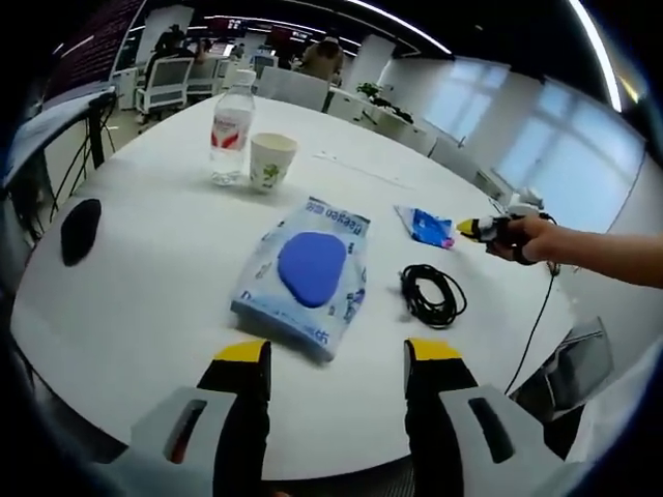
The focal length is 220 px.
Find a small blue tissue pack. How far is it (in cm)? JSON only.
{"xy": [303, 280], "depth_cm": 22.4}
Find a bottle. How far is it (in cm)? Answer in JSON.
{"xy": [235, 108], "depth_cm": 21.7}
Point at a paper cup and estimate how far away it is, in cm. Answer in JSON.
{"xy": [272, 150], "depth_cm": 26.3}
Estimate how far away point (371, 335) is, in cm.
22.2
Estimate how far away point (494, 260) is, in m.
0.52
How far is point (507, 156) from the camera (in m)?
1.98
